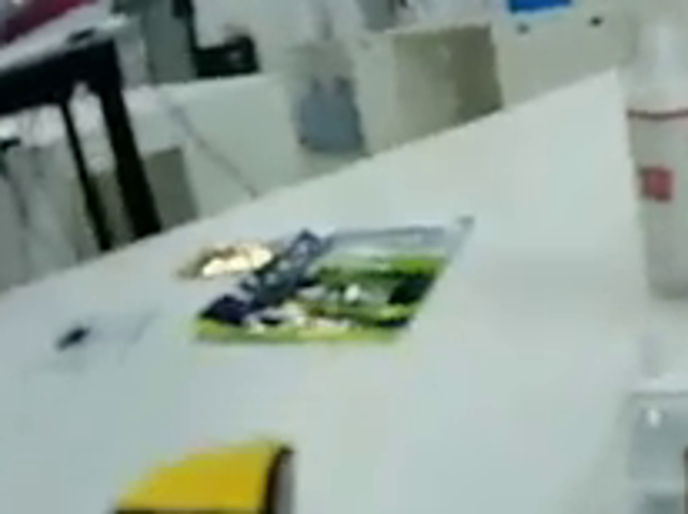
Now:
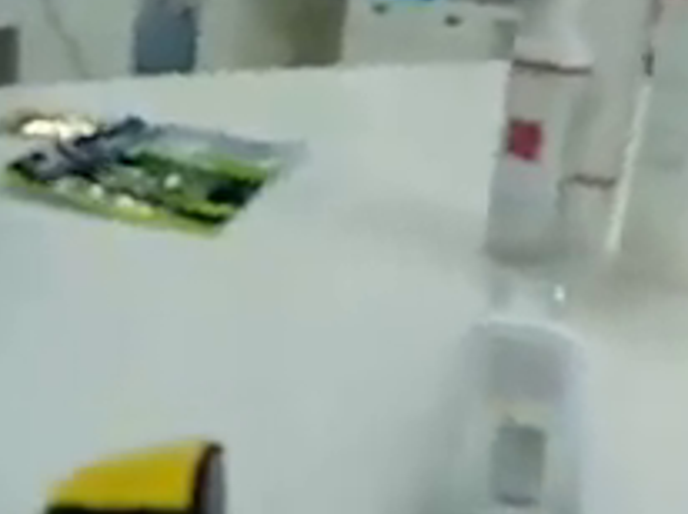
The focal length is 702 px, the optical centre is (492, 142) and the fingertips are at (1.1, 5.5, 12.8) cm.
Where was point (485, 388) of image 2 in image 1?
[629, 461]
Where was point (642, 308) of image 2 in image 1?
out of view
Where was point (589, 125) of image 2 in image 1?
out of view
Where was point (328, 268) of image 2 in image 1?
[504, 349]
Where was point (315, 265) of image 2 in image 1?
[492, 348]
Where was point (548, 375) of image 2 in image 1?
[685, 432]
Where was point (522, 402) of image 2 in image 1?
[660, 468]
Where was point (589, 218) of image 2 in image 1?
out of view
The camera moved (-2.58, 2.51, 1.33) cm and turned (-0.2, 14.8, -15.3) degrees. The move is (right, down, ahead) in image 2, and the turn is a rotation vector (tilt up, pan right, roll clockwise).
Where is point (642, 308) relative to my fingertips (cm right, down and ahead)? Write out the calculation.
In image 1: out of view, so can't triangulate
Depth by eye: about 26.8 cm
Right of the camera: about 6.0 cm
Down from the camera: about 6.6 cm
From the fingertips = (right, down, depth) - fingertips = (6.0, 6.6, 26.8) - (1.1, 5.5, 12.8) = (4.9, 1.1, 14.0) cm
Between the fingers? no
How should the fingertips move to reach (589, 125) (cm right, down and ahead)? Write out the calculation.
In image 1: out of view, so can't triangulate
Depth by eye: about 29.0 cm
Right of the camera = (x - centre x) * depth / focal length = (589 - 492) * 29.0 / 702 = 4.0 cm
Down from the camera = (y - centre y) * depth / focal length = (125 - 142) * 29.0 / 702 = -0.7 cm
From the fingertips = (right, down, depth) - fingertips = (4.0, -0.7, 29.0) - (1.1, 5.5, 12.8) = (2.9, -6.2, 16.2) cm
Between the fingers? no
